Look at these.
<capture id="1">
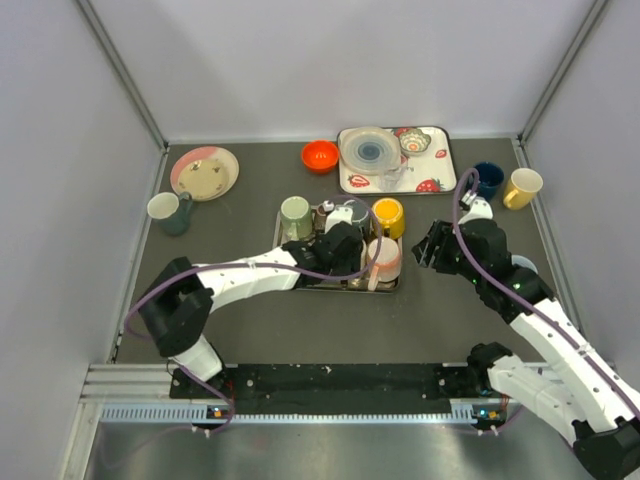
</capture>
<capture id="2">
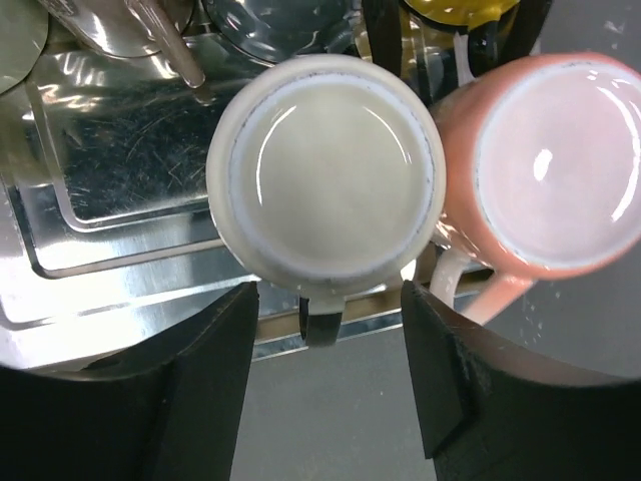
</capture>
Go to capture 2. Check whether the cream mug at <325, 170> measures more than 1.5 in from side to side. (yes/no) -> Yes
